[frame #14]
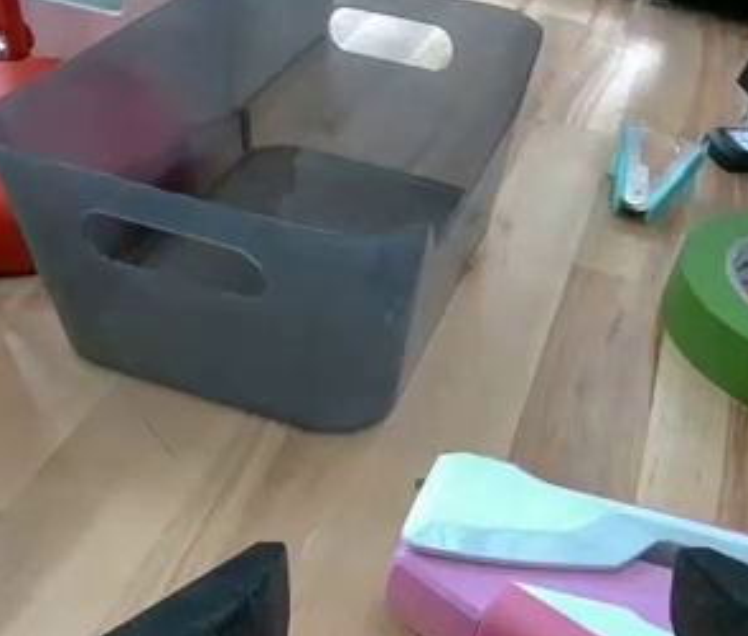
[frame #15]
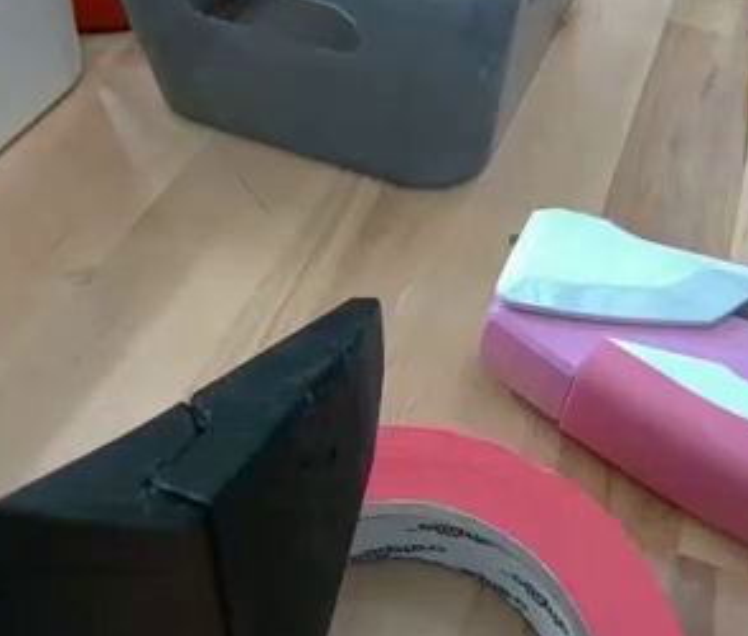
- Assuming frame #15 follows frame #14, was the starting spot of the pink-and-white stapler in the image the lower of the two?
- Yes
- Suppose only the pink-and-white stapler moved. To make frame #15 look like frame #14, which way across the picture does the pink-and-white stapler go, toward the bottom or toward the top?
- Toward the bottom
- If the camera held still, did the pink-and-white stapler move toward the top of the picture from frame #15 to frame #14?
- No
